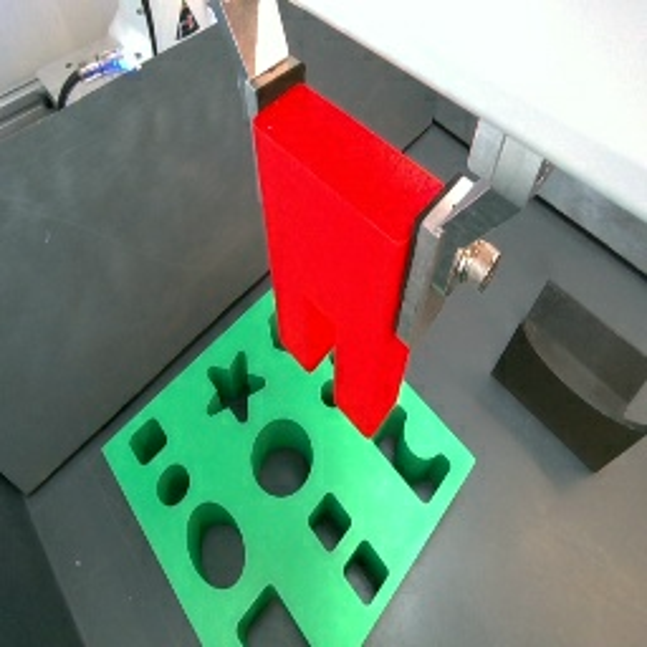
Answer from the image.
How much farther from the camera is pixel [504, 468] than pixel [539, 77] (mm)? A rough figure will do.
320 millimeters
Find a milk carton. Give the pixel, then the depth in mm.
No milk carton visible
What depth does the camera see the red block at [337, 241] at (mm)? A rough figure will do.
132 millimeters
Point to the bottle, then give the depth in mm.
Not in this picture
